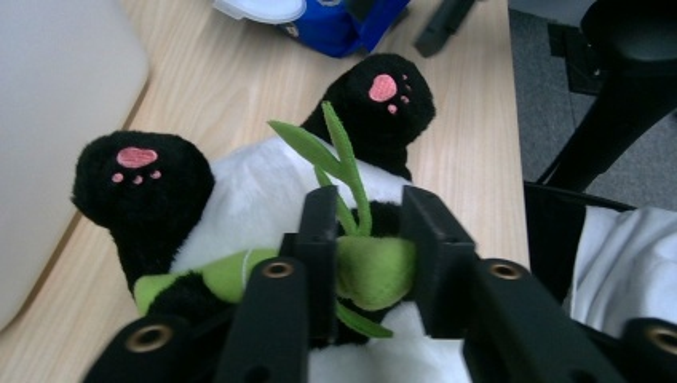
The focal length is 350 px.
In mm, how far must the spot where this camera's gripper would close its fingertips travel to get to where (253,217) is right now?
56

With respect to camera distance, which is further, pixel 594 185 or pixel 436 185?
pixel 594 185

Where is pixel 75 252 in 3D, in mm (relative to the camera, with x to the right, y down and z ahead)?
(-178, 41, 233)

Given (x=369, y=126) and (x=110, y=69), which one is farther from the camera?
(x=110, y=69)

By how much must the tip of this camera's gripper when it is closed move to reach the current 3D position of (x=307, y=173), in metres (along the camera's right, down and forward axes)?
(-0.023, -0.016, 0.038)

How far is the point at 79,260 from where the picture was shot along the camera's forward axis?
0.758ft

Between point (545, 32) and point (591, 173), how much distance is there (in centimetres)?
111.6

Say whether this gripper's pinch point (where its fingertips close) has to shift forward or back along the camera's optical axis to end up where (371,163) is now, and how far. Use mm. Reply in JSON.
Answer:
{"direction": "forward", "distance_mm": 62}

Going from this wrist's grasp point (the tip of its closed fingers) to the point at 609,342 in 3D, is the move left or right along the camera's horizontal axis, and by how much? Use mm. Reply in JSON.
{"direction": "right", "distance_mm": 37}

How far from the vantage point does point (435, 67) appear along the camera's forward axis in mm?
319

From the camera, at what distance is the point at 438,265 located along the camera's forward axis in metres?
0.076

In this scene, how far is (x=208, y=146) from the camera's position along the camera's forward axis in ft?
0.898

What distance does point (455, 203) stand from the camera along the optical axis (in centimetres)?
26.0

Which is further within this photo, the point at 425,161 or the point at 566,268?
the point at 566,268

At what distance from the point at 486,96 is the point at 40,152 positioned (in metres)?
0.328

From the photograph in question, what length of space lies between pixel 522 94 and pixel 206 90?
119.3cm

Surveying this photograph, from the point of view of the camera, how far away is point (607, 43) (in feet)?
0.986

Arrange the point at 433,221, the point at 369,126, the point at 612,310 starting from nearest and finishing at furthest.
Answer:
1. the point at 433,221
2. the point at 369,126
3. the point at 612,310

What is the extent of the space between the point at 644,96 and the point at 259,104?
387 mm

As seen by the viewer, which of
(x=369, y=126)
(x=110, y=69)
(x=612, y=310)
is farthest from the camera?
(x=612, y=310)

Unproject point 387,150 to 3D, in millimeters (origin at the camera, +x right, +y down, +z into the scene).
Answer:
(25, -21, 177)

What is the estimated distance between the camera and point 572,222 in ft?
1.246

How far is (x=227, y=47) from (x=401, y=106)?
0.224 meters

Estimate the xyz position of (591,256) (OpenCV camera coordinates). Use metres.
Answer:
(0.248, 0.063, 0.337)

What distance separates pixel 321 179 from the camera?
0.148 metres

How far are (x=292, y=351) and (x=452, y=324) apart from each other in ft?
0.144

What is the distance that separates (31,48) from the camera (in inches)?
7.21
